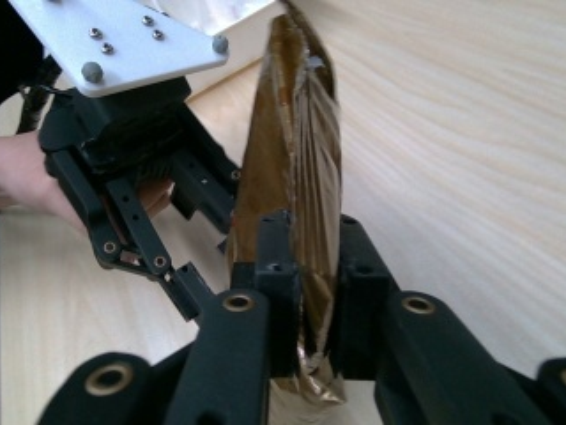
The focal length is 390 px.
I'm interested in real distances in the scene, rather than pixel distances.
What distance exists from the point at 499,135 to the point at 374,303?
0.227 metres

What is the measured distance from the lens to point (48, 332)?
270 mm

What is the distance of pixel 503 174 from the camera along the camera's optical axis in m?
0.235

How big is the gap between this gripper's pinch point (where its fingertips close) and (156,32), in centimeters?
10.9

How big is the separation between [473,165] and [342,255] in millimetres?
199

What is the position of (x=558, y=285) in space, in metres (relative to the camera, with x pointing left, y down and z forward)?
(-0.133, 0.036, 0.190)

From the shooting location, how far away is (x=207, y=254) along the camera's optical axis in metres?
0.268

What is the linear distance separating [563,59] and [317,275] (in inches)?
11.72

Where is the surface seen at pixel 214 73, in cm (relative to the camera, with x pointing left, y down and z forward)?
(6.8, -13.8, 37.8)

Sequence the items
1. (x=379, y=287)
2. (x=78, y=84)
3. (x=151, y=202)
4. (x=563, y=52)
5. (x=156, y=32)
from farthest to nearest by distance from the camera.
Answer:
(x=563, y=52) > (x=151, y=202) > (x=156, y=32) > (x=78, y=84) > (x=379, y=287)

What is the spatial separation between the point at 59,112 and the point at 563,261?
0.257 metres

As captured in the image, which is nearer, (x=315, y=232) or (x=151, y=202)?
(x=315, y=232)

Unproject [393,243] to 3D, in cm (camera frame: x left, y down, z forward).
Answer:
(-6.5, 1.8, 23.0)

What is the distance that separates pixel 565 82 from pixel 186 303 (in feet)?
0.917

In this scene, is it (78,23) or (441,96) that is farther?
(441,96)

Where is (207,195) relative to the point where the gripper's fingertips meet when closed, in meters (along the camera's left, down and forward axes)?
(0.044, -0.015, 0.089)

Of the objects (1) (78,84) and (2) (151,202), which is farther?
(2) (151,202)

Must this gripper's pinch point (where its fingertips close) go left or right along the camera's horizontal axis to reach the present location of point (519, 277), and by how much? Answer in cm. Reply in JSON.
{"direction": "right", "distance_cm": 11.5}

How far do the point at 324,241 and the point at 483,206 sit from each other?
7.21 inches

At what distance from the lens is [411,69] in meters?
0.318

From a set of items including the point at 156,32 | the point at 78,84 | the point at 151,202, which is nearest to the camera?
the point at 78,84

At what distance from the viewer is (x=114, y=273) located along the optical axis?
285 mm

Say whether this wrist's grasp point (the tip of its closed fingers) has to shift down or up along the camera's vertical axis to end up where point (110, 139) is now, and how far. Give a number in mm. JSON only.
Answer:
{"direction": "up", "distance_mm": 41}

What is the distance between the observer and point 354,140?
0.949 feet

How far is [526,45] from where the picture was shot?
0.295 meters

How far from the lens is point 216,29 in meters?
0.467

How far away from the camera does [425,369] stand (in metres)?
0.055
